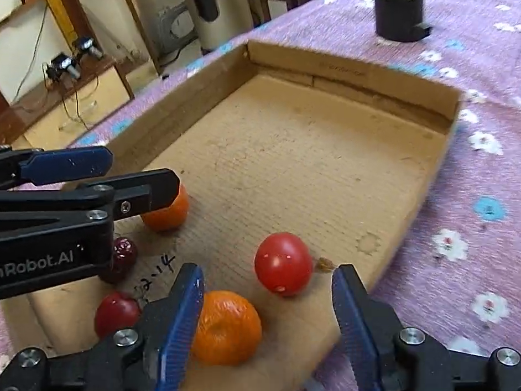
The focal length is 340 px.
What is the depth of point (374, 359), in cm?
7.2
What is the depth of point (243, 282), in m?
0.184
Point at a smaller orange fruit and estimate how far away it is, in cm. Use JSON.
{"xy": [230, 329], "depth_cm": 14.0}
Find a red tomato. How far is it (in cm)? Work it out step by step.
Location: (282, 261)
Opposite edges: (256, 252), (311, 274)
Size in the image = sqrt((311 - 256)^2 + (274 - 252)^2) = 59 px
Physical size ≈ 2.9 cm
Depth = focal length * physical size / size in the image = 340 * 2.9 / 59 = 16.7 cm
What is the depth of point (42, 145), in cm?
143.7
